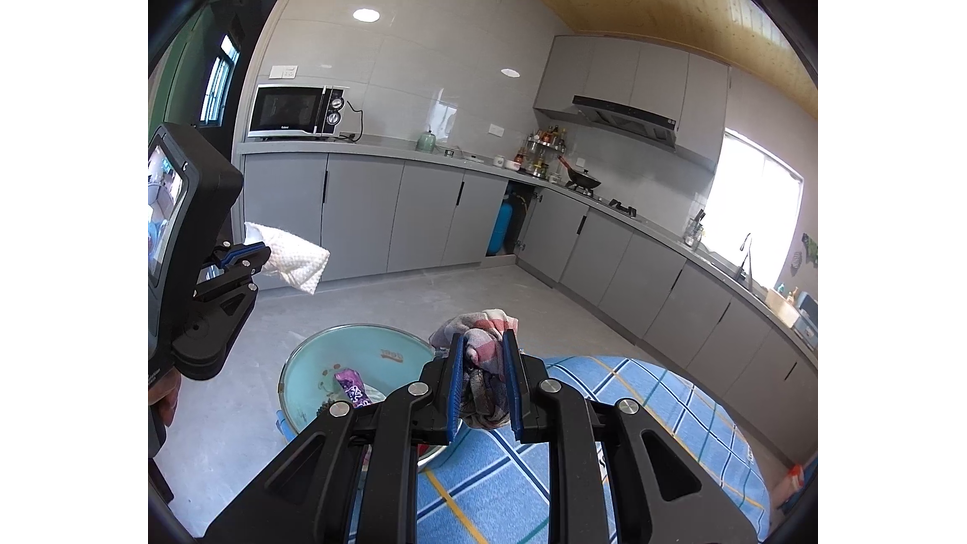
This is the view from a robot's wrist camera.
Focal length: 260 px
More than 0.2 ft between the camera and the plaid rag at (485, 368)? yes
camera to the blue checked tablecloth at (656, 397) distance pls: 1.1 ft from the camera.
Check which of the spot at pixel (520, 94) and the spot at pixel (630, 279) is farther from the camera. I think the spot at pixel (520, 94).
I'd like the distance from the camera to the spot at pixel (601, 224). Estimated at 5.5 ft.
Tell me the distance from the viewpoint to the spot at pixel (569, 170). About 6.3 ft from the camera.
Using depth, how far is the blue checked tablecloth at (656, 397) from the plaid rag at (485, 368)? Just about 1.3 ft.
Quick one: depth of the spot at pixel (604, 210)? The depth is 5.4 ft.
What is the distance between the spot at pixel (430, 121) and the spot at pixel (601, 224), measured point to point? Best guess: 4.7 ft.
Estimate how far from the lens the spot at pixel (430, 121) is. 5.4 ft, roughly.
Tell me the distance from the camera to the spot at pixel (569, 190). Approximately 6.0 ft.
